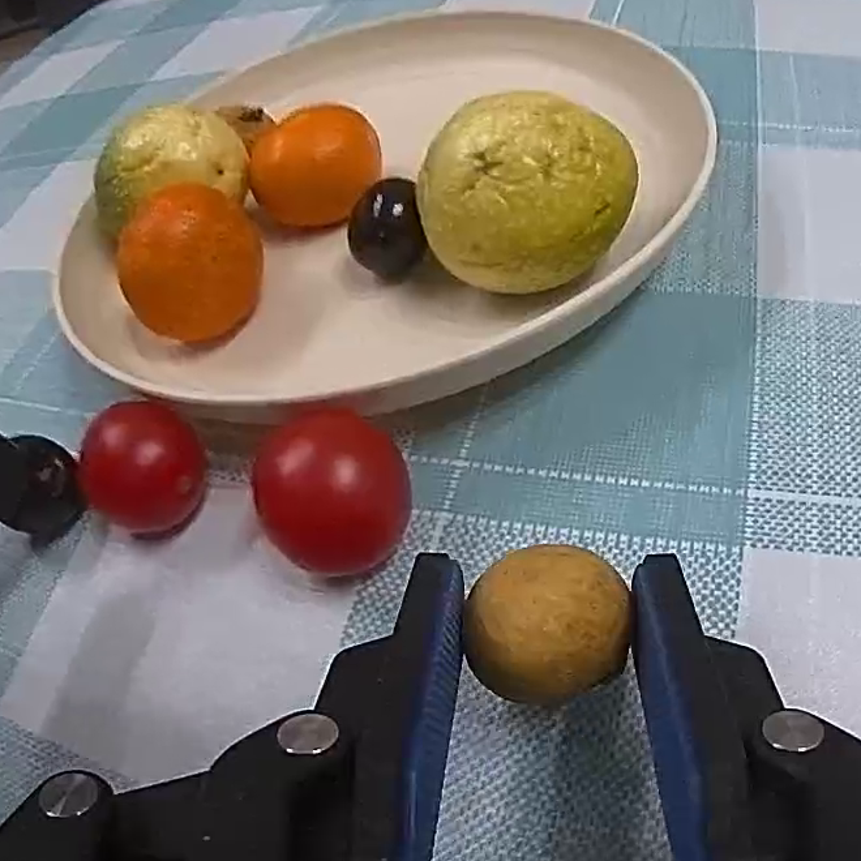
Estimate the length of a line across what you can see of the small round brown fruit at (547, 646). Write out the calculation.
Physical size: about 2.5 cm
Endpoints: (547, 544), (547, 706)
Size in the image = 706 - 544 = 162 px
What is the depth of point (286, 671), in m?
0.141
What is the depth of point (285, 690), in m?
0.138
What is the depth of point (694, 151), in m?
0.202
